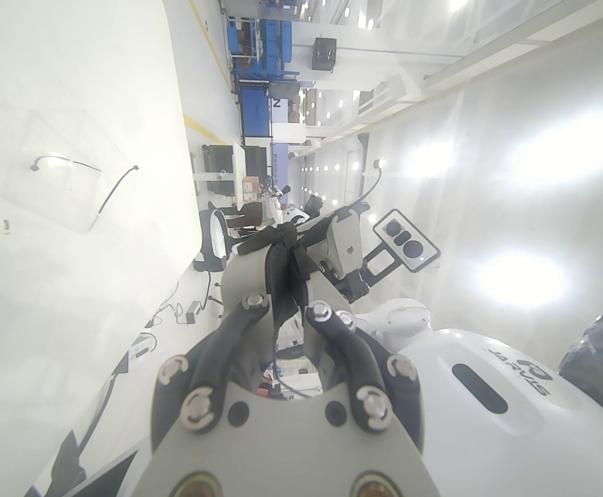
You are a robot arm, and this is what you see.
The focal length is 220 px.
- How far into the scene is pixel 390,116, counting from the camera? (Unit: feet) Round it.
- 18 feet
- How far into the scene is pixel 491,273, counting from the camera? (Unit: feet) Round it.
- 12 feet
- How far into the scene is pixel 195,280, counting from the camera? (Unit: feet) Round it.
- 8 feet
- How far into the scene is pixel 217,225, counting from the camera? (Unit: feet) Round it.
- 8 feet
